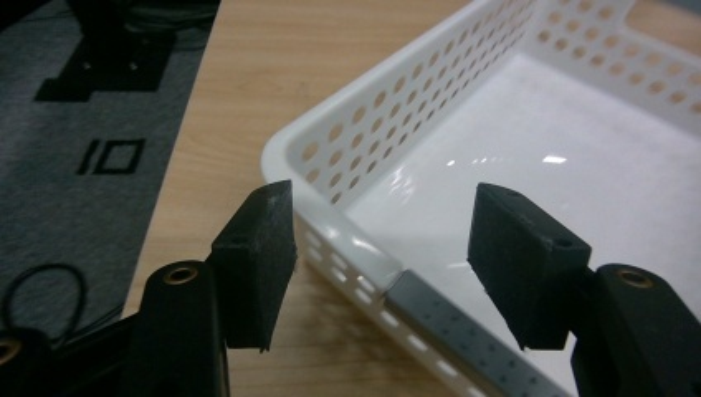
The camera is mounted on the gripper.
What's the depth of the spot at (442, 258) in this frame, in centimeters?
Roughly 20.1 centimeters from the viewpoint.
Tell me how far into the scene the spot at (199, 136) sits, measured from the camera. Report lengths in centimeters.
The camera is 23.7 centimeters from the spot at (199, 136).
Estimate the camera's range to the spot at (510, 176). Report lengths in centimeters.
Somewhere near 23.6 centimeters.
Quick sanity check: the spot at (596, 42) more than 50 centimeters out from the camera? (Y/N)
N.
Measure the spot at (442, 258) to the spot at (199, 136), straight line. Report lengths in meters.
Around 0.173 meters.
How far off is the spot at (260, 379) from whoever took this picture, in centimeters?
It's about 16.0 centimeters away.
